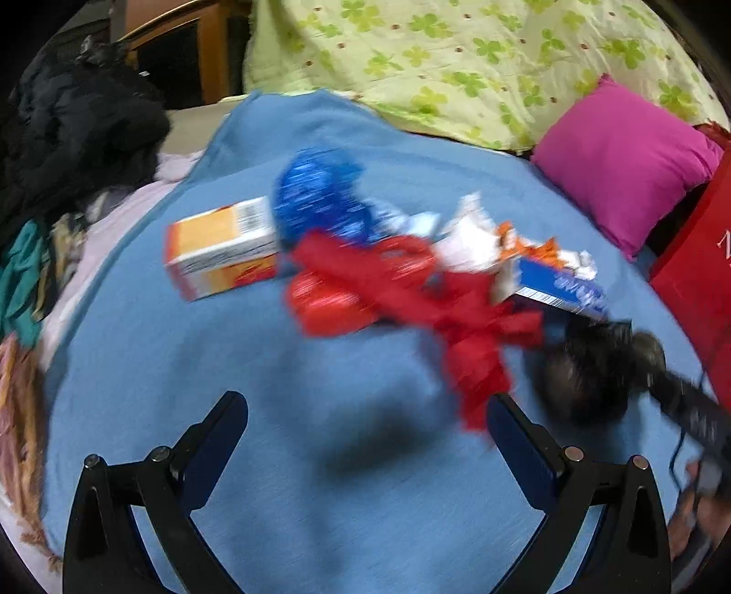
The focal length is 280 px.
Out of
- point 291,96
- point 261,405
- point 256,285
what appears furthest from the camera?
point 291,96

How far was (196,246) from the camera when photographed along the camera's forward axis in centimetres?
16.4

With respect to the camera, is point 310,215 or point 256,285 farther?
point 256,285

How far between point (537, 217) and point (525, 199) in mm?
53

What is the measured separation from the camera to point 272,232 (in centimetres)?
17.9

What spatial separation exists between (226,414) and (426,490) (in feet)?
0.370

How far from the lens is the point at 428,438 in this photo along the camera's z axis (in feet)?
0.492

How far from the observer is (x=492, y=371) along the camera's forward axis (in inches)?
5.58

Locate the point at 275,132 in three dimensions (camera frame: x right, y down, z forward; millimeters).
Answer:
(-153, -313, 392)

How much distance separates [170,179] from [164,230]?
20.1 cm

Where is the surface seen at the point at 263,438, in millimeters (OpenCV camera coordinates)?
(-58, 71, 143)

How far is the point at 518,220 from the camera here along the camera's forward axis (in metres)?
0.302

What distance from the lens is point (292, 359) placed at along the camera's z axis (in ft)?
0.578

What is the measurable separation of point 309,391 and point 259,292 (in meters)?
0.092

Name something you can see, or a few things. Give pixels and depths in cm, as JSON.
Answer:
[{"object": "orange box", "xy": [224, 249], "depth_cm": 17.0}]

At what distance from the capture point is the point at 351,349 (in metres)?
0.184

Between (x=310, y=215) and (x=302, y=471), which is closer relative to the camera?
(x=302, y=471)

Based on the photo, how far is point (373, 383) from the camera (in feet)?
0.559
